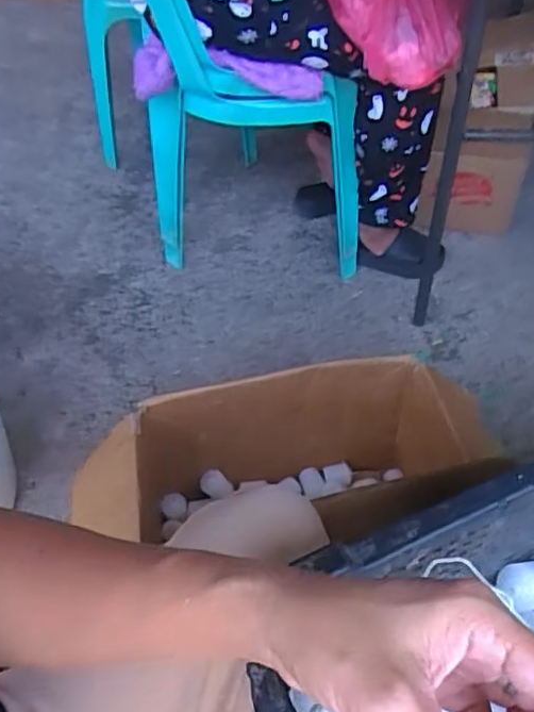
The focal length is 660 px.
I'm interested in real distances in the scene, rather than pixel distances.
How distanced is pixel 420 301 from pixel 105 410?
2.232ft

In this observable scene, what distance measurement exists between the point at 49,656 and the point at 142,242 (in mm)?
1373

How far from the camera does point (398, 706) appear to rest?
216mm

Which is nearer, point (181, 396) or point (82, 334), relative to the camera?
point (181, 396)

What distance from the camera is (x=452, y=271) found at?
1.464 meters

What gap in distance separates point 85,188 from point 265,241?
23.11 inches

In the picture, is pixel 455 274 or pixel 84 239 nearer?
pixel 455 274

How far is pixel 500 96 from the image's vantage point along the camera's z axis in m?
1.288

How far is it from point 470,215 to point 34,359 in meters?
1.030

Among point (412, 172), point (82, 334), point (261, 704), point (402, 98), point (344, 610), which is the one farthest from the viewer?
point (82, 334)

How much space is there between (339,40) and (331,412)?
589 mm

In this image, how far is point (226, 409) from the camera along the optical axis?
944 millimetres

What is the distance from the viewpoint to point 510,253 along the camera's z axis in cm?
153.9

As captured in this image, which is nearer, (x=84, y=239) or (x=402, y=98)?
(x=402, y=98)

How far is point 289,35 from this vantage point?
106.6 cm

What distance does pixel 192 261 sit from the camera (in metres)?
1.568

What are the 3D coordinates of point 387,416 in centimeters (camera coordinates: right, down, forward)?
(18.6, 9.3, 100.4)

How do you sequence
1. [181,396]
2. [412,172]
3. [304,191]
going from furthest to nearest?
[304,191]
[412,172]
[181,396]

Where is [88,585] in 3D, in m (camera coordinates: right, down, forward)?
(-0.081, 0.105, 0.303)

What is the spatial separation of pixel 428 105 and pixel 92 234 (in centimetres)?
91.4

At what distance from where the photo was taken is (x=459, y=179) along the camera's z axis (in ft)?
4.765

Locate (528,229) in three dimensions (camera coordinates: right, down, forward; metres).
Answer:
(0.636, -0.308, 1.577)

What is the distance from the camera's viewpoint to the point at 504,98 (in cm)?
129.4
